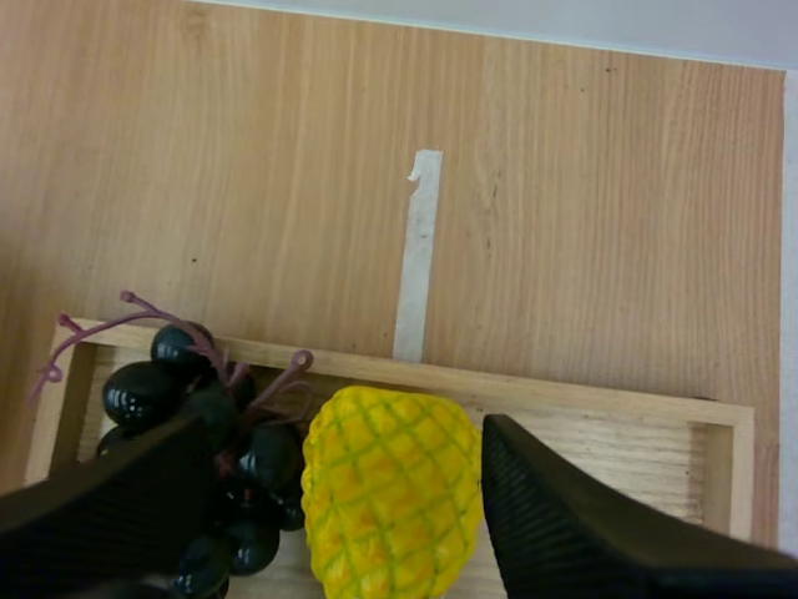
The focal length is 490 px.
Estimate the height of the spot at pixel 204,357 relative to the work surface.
40 mm.

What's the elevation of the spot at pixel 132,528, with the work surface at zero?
117 mm.

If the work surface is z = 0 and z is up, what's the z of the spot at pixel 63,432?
21 mm.

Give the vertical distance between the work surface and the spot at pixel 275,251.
0 mm.

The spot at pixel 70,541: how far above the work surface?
132 mm.

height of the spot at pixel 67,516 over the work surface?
134 mm.

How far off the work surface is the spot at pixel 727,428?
21 mm.

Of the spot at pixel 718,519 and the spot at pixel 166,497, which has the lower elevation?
The spot at pixel 718,519.

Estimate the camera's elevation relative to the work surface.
204 mm.

